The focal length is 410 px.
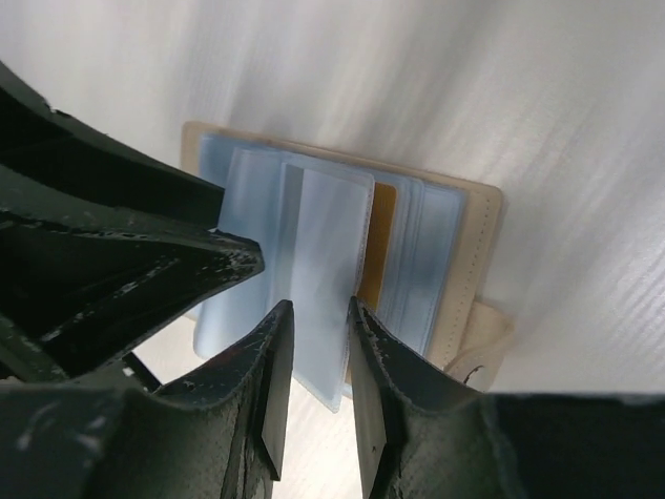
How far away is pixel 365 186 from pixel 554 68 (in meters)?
0.069

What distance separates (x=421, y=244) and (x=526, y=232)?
0.037 m

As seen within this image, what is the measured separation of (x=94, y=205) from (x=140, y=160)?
0.045 m

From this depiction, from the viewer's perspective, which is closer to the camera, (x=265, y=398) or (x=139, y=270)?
(x=265, y=398)

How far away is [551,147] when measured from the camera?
0.127 metres

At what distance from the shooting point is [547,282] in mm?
134

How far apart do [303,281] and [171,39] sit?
0.142 m

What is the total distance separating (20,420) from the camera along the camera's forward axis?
1.25 inches

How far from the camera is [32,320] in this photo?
124 millimetres

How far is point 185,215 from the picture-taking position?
0.606 feet

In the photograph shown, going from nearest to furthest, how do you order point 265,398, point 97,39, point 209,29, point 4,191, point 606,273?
point 265,398 < point 4,191 < point 606,273 < point 209,29 < point 97,39

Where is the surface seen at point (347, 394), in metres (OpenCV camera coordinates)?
(0.007, 0.065, 0.184)

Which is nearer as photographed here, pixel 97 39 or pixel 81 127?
pixel 81 127

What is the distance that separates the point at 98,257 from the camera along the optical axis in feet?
0.425

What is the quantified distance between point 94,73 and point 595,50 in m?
0.261

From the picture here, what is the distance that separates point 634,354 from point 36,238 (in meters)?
0.181

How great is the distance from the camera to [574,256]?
129mm

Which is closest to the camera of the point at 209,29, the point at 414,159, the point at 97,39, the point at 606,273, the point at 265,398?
the point at 265,398

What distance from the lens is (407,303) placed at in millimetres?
162

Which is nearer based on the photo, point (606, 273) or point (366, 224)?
point (606, 273)

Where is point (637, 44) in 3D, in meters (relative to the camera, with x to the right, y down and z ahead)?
(0.083, -0.056, 0.111)

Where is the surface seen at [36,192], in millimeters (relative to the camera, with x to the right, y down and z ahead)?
(-81, -15, 111)

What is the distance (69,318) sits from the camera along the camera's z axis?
0.133 m
